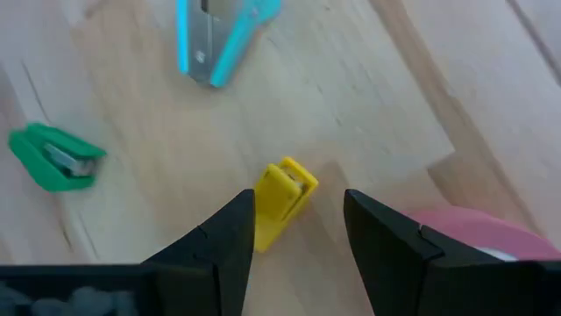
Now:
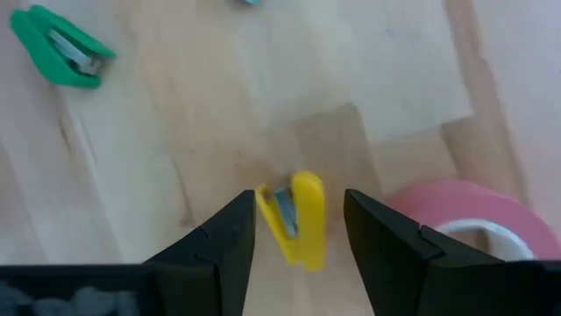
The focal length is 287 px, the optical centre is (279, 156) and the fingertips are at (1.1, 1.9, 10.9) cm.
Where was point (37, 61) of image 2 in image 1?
[35, 175]
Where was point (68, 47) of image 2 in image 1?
[61, 156]
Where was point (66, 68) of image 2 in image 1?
[61, 176]
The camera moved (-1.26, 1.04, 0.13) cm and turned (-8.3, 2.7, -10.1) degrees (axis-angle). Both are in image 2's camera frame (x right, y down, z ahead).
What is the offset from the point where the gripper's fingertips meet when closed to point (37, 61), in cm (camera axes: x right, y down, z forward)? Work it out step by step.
Same point in image 1: (35, 175)
Lens distortion: small
Corrected for the turn = (35, 175) rotated by (8.3, -2.7, 10.1) degrees = (12, 87)
Parallax in y = 87 − 61 = 26 px
Pixels from centre = 87 − 156 = -69 px
Depth = (focal length × move down − pixels from centre × move ahead) ÷ parallax = (287 × 1.04 − (-69) × 0.13) ÷ 26 = (298.48 − (-8.97)) ÷ 26 = 307.45 ÷ 26 = 11.8 cm
Right of the camera ≈ -10.1 cm
Down from the camera ≈ -3.9 cm
From the fingertips = (right, down, depth) − fingertips = (-10.1, -3.9, 11.8) − (1.1, 1.9, 10.9) = (-11.2, -5.8, 0.9) cm
Between the fingers? no
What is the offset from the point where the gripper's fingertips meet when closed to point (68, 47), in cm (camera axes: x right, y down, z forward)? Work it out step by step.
Same point in image 1: (61, 156)
Lens distortion: small
Corrected for the turn = (61, 156) rotated by (8.3, -2.7, 10.1) degrees = (41, 71)
Parallax in x = 41 − 68 = -27 px
Pixels from centre = 41 − 279 = -238 px
Depth = (focal length × move right − pixels from centre × move ahead) ÷ parallax = (287 × (-1.26) − (-238) × 0.13) ÷ (-27) = (-361.62 − (-30.94)) ÷ (-27) = -330.68 ÷ (-27) = 12.2 cm
Right of the camera ≈ -9.1 cm
Down from the camera ≈ -4.7 cm
From the fingertips = (right, down, depth) − fingertips = (-9.1, -4.7, 12.2) − (1.1, 1.9, 10.9) = (-10.2, -6.6, 1.3) cm
Between the fingers? no
